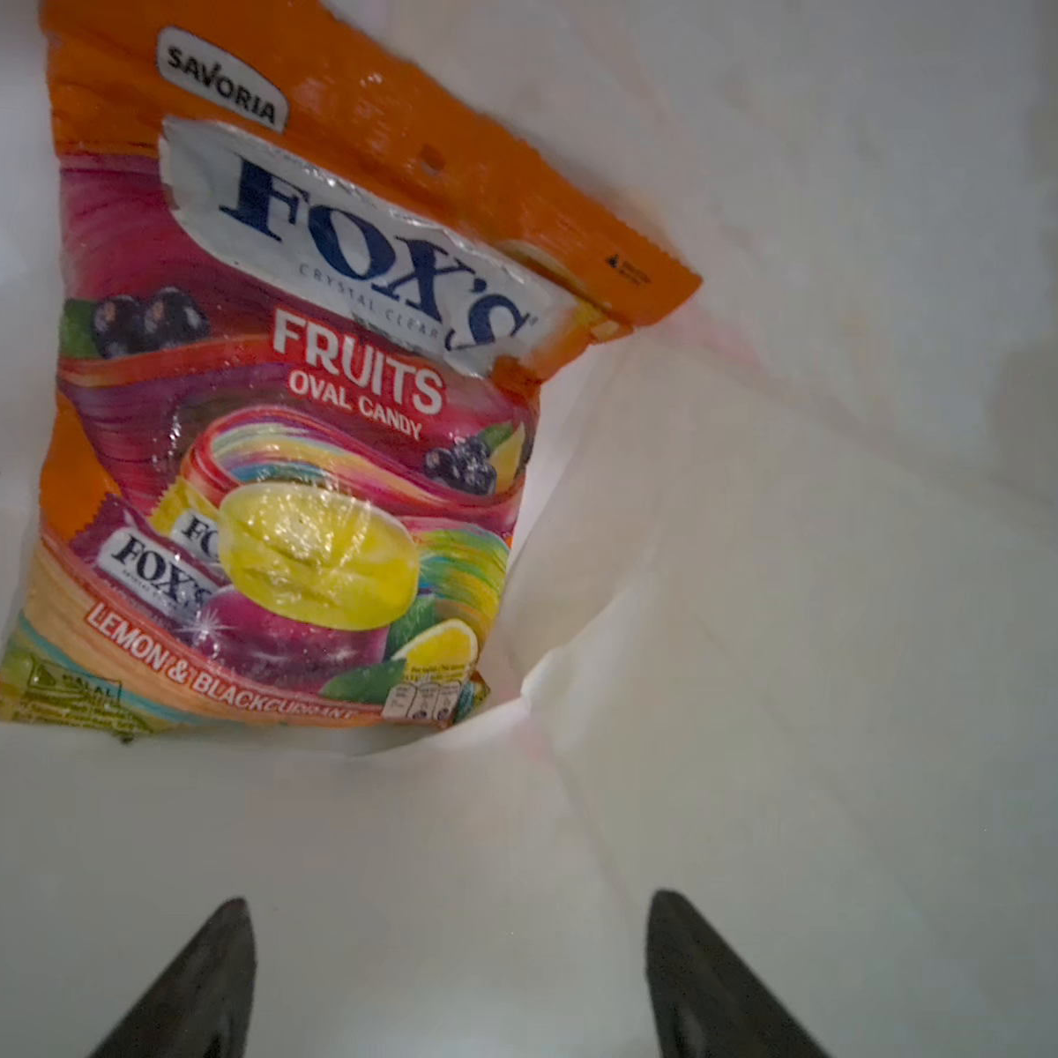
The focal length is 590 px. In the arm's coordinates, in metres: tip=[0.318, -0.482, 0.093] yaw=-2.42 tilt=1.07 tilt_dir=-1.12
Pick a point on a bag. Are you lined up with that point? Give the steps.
Bag: at (339, 270)
Where the gripper would land, going straight down: (307, 937)
Offset right in the picture ≈ -0.030 m (measured parallel to the ground, though from here the point appears right of the landing spot)
Offset up in the picture ≈ 0.138 m
Picture right, in the arm's axes = (cos(yaw), sin(yaw)) = (cos(-2.42), sin(-2.42)) = (-0.751, -0.661)
Picture up, in the arm's axes = (-sin(yaw), cos(yaw)) = (0.661, -0.751)
Move = offset right * picture right + offset up * picture up = -0.030 * (-0.751, -0.661) + 0.138 * (0.661, -0.751) = (0.114, -0.084) m
New position = tip + move = (0.318, -0.482) + (0.114, -0.084) = (0.432, -0.566) m
Distance to move = sqrt(0.114^2 + (-0.084)^2) = 0.142 m
Lined up (within 0.02 m)? 0.142 >= 0.02, so no
